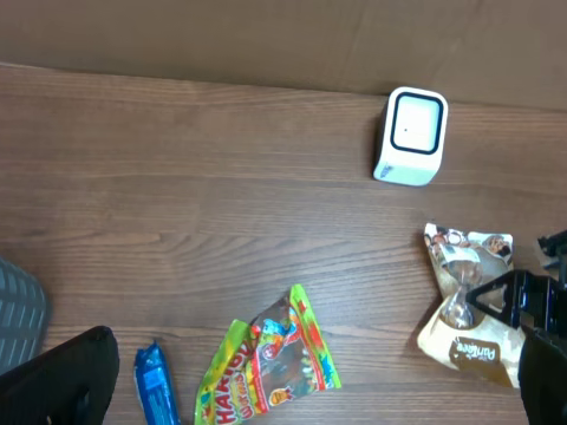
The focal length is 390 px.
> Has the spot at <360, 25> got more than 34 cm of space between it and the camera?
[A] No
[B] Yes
B
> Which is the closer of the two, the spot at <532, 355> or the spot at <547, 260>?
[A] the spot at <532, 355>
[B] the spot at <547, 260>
A
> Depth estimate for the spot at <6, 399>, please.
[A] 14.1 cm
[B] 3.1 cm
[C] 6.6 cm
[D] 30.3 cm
C
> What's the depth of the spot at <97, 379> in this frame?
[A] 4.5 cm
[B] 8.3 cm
B
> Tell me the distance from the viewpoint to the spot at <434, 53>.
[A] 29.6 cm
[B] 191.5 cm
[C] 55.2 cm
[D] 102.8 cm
C
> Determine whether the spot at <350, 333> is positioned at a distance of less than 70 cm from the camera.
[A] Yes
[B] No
A
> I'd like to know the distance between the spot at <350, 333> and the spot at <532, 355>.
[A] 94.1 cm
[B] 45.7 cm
B
